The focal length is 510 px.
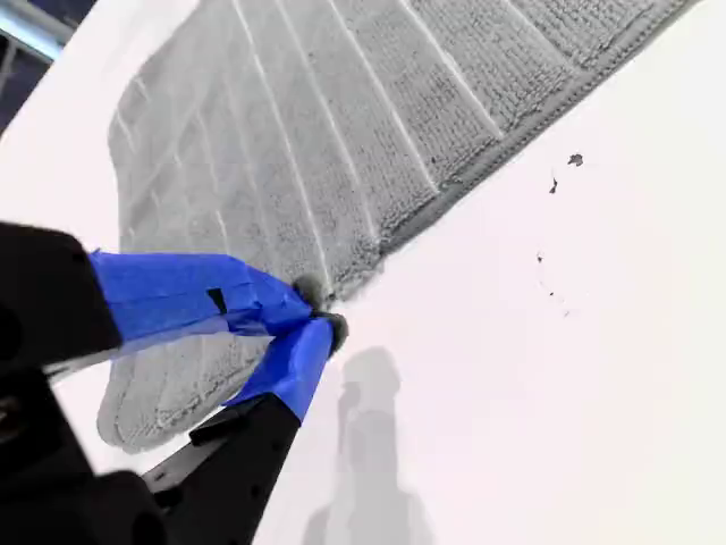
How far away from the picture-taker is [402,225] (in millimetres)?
138

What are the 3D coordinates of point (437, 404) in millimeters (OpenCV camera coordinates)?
(16, 30, 117)

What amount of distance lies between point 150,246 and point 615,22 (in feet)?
0.650

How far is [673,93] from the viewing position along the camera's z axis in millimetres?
103

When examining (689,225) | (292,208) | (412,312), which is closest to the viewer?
(689,225)

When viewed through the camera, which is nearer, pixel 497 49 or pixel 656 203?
pixel 656 203

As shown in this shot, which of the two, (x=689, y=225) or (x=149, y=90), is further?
(x=149, y=90)

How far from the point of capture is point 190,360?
0.614 feet

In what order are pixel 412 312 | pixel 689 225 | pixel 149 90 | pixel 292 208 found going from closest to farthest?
pixel 689 225 → pixel 412 312 → pixel 292 208 → pixel 149 90

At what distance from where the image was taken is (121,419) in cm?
20.9

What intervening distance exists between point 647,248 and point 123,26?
0.385 m

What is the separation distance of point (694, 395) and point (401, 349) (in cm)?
6.2

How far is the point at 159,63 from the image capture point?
0.962ft

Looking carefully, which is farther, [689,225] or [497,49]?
[497,49]

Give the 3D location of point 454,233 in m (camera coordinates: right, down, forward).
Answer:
(0.022, -0.010, 0.127)

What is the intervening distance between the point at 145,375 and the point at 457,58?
0.165 metres

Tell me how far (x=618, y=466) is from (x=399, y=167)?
0.090 meters

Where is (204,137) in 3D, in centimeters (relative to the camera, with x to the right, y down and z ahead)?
(-7.2, -5.9, 22.7)

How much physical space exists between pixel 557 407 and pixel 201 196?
16.5cm

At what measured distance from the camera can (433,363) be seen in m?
0.121

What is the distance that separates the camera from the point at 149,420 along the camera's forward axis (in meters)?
0.195

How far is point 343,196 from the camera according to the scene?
155 mm

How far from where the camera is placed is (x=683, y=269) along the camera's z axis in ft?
0.306
